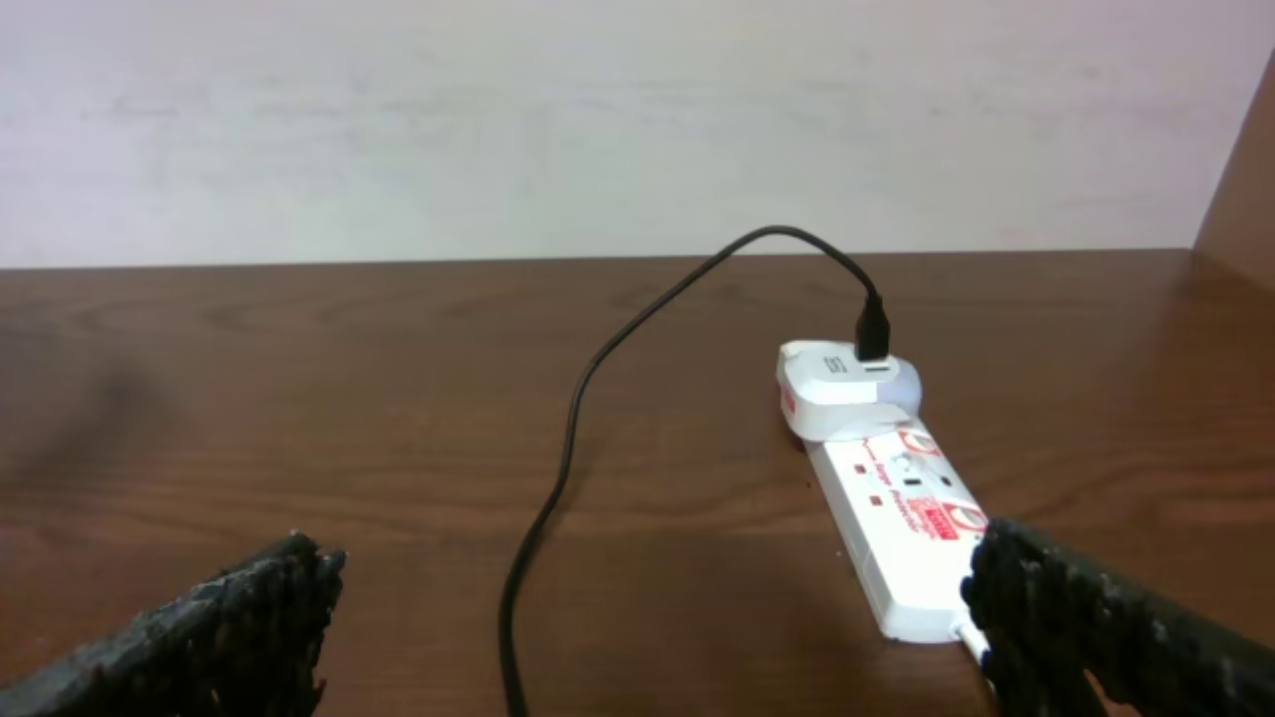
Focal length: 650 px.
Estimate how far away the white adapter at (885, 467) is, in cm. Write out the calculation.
Physical size ≈ 15.5 cm
Edges: (830, 344), (962, 638)
Apparent size = √((962 − 830)² + (638 − 344)²) = 322 px
Depth = focal length × physical size ÷ apparent size = 650 × 15.5 ÷ 322 = 31.3 cm
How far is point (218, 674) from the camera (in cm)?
7.3
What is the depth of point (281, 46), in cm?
52.0
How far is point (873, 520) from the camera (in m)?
0.30
